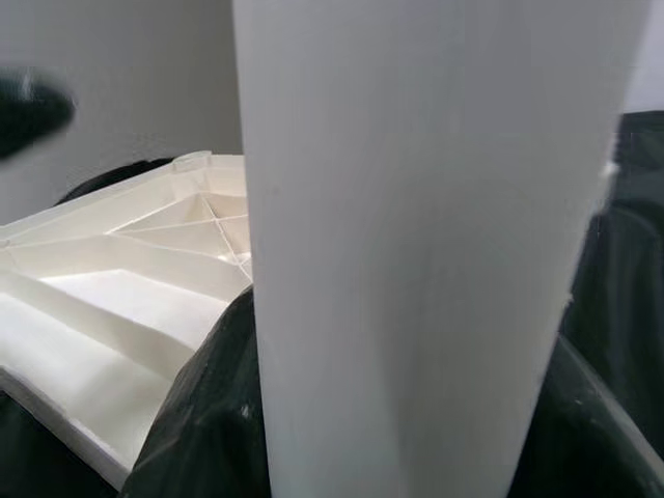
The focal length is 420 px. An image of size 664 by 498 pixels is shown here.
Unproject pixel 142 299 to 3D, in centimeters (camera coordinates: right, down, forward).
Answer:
(-12.3, 3.6, 27.3)

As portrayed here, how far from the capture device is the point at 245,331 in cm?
6.6

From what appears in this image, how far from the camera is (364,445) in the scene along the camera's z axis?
0.186 ft

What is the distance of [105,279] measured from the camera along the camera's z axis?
0.31m

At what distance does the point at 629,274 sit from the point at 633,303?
0.03 metres

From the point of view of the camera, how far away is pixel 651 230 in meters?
0.28

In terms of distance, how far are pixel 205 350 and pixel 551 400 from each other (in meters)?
0.05

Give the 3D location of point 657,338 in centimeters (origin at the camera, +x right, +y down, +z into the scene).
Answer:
(15.6, 4.5, 19.9)

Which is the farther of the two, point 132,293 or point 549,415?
point 132,293

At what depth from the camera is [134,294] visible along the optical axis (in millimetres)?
282

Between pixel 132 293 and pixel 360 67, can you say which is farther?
pixel 132 293

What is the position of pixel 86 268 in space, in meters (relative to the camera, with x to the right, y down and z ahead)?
(-0.194, 0.019, 0.333)

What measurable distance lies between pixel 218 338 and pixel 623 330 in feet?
0.72

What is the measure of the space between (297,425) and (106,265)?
32.2 cm

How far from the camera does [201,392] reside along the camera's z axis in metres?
0.06

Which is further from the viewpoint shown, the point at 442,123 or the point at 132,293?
the point at 132,293

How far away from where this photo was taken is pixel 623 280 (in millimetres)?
240

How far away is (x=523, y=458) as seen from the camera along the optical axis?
0.06m

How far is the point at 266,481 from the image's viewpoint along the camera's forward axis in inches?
2.37
